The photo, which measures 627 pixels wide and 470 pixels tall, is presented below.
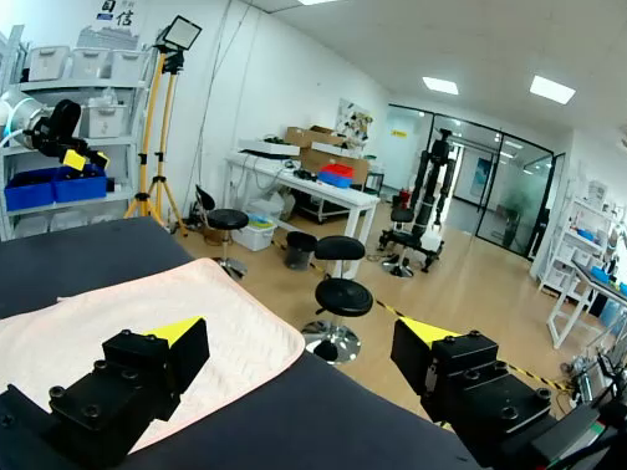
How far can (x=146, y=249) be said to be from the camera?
61.7cm

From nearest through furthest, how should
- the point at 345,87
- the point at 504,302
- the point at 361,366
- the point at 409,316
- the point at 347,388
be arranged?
1. the point at 347,388
2. the point at 361,366
3. the point at 409,316
4. the point at 504,302
5. the point at 345,87

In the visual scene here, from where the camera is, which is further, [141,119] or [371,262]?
[371,262]

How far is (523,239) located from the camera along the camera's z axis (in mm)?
3211

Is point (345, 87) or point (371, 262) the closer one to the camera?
point (371, 262)

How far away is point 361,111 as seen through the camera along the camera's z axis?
11.738ft

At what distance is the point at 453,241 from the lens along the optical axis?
3716 millimetres

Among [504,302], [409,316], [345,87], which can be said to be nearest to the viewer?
[409,316]

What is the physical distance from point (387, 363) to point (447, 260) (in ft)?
6.876

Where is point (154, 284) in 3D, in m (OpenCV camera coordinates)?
(-0.350, 0.109, 0.497)

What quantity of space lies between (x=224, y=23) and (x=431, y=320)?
3.079m

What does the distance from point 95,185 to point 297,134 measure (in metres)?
2.050

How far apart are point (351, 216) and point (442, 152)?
4.341 feet

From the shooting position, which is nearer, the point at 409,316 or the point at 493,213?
the point at 409,316

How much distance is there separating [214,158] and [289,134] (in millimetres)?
902

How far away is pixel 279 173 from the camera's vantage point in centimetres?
206.9

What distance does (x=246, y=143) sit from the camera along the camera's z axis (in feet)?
7.845

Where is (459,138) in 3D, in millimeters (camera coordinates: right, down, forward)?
(2444, -1592, 3665)

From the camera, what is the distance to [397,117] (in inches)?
161.80

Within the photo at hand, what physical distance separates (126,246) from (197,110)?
1.833 metres

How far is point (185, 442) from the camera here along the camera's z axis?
0.222 m

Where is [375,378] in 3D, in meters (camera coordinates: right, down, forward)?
(0.329, 0.752, 1.202)

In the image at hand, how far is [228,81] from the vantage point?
2.046m
